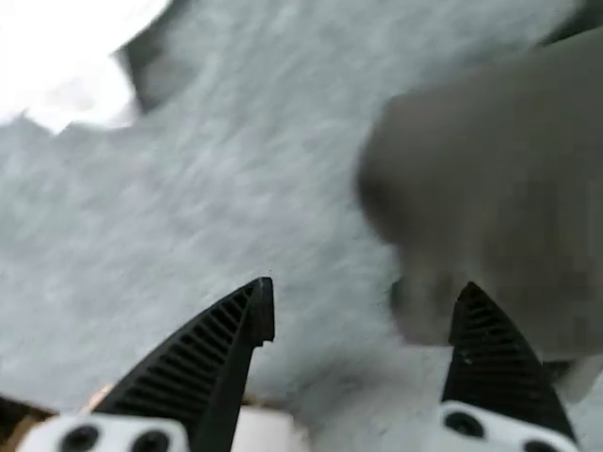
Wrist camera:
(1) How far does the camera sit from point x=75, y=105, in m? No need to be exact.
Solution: 0.15 m.
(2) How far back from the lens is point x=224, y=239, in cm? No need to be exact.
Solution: 20 cm from the camera.
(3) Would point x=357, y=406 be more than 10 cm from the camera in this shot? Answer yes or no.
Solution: Yes.
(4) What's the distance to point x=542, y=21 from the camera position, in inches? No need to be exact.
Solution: I'd estimate 6 in.
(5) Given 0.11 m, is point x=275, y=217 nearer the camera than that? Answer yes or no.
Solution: No.
